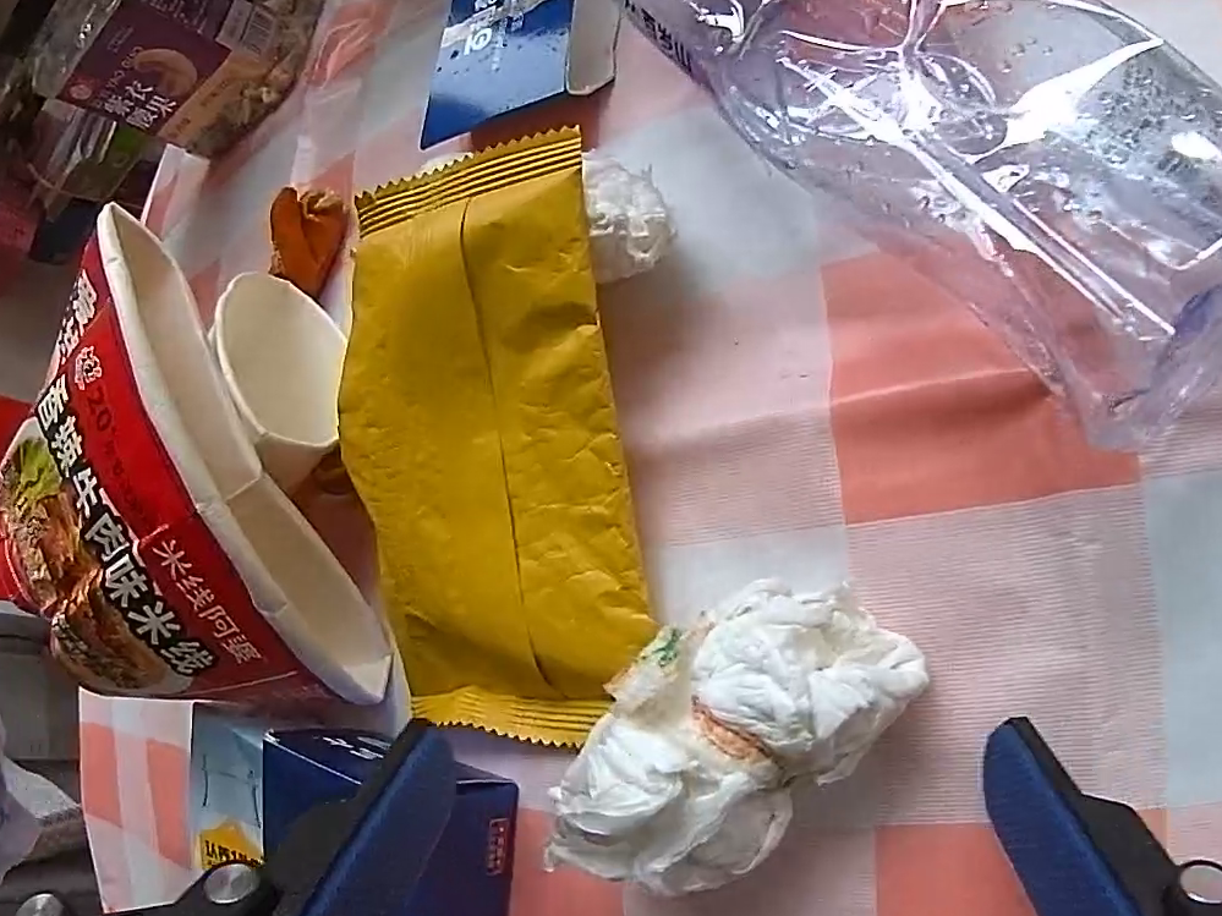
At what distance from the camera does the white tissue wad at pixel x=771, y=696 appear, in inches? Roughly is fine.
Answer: Roughly 4in.
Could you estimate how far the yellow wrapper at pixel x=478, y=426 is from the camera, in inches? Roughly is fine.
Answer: The yellow wrapper at pixel x=478, y=426 sits about 6in away.
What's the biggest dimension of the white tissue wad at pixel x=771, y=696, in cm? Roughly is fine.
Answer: It's about 7cm long.
